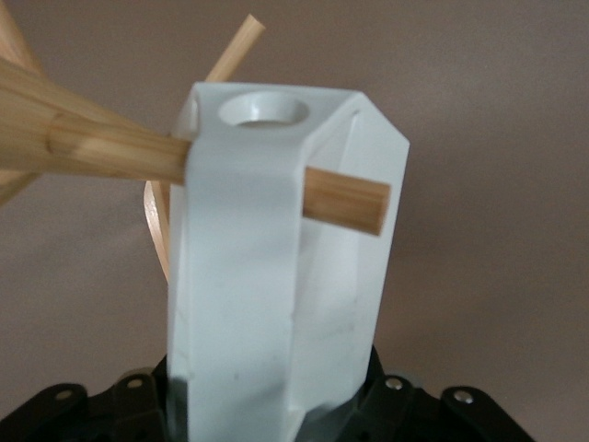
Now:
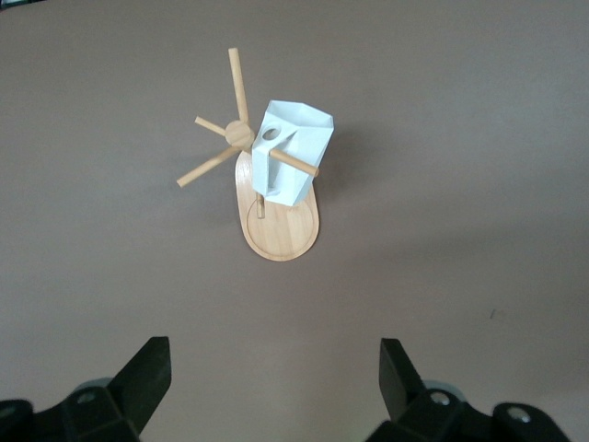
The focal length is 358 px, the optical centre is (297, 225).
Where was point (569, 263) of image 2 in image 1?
out of view
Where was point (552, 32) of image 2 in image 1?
out of view
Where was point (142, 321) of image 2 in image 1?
out of view
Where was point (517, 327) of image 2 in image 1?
out of view
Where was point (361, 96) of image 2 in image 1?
[351, 33]
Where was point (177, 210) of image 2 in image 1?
[51, 304]
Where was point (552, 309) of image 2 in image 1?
out of view
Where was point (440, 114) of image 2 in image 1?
[493, 44]
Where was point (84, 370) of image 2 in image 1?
out of view
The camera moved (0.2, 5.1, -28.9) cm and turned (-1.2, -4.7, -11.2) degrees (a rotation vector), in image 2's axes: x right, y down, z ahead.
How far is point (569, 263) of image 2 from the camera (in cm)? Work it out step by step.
Same point in image 1: out of view, so can't triangulate
Depth by eye ≈ 63.2 cm
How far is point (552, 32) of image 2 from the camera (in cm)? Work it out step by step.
Same point in image 1: out of view, so can't triangulate
Depth by eye ≈ 59.0 cm
